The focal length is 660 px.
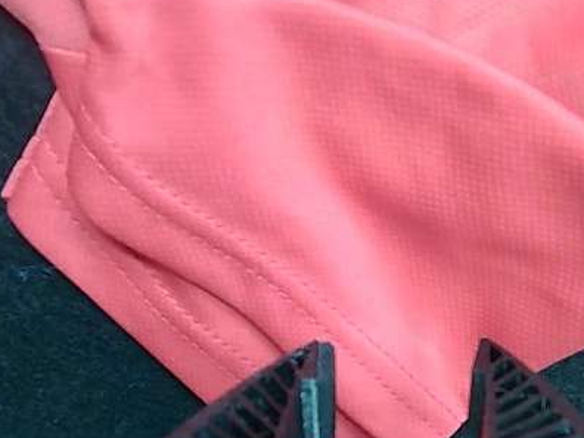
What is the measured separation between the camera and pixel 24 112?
0.165m

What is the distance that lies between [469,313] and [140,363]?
8.8cm

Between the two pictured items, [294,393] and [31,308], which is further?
[31,308]

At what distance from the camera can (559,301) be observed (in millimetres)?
142

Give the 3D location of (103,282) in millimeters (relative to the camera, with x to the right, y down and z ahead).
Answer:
(-45, 16, 170)

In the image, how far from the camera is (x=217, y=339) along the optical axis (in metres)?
0.163

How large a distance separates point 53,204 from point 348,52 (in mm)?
80

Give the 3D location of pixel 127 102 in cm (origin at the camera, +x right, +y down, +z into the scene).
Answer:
(-3.4, -2.5, 15.0)

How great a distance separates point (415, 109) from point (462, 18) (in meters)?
0.021

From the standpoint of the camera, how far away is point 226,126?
14.7cm

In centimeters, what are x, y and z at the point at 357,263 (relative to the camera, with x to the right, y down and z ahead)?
(1.5, 1.0, 15.2)

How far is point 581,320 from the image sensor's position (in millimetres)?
141

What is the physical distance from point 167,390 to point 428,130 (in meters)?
0.099

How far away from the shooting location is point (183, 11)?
0.476ft

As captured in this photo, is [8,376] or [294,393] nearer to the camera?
[294,393]

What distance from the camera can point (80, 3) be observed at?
150 millimetres

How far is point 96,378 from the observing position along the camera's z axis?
183mm

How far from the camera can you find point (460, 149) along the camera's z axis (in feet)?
0.454

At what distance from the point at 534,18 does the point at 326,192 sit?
0.187ft

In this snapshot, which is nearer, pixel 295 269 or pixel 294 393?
pixel 294 393
